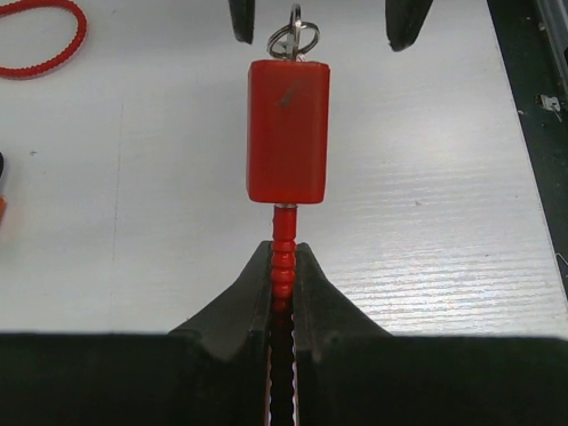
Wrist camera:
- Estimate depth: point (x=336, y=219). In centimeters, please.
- Roughly 24.5 cm from the viewpoint.
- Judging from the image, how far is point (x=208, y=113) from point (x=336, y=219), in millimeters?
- About 102 mm.
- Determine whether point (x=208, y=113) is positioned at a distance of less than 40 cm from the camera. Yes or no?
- Yes.
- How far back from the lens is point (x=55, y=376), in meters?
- 0.033 m from the camera.
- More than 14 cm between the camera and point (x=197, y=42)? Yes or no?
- Yes.
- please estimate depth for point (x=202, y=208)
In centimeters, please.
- The depth is 25.3 cm.
